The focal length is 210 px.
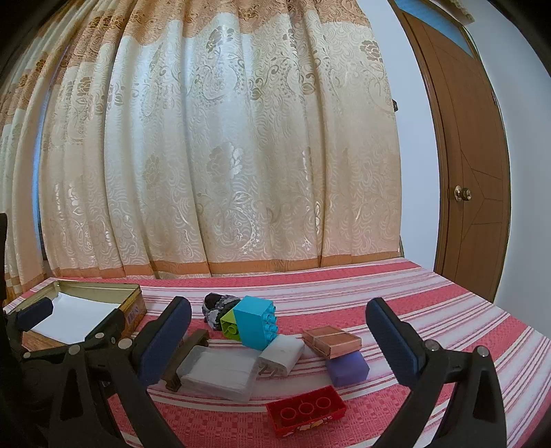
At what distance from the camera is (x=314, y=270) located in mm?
500

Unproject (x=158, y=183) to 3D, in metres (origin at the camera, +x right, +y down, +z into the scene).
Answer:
(-0.275, -0.124, 0.421)

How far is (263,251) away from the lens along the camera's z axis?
1.605ft

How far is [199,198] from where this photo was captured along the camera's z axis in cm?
45.4

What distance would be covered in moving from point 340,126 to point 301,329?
1.365ft

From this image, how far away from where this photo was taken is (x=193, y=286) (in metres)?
0.433

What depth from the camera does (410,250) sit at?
61.3cm

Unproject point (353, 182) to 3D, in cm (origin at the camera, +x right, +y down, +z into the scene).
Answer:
(17.7, -12.8, 46.3)

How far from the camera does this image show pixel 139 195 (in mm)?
452

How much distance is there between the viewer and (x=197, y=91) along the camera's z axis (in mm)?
396

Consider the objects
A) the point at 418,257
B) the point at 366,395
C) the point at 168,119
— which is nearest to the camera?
the point at 366,395

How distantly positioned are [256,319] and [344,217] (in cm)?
34.2

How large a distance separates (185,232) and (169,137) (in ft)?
0.718

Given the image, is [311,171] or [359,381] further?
[311,171]

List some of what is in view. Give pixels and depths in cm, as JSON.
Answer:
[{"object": "cream curtain", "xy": [220, 155], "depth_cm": 42.4}]

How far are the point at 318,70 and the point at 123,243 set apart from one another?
623mm

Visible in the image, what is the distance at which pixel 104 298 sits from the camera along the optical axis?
0.308 m

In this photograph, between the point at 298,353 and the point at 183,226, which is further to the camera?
the point at 183,226
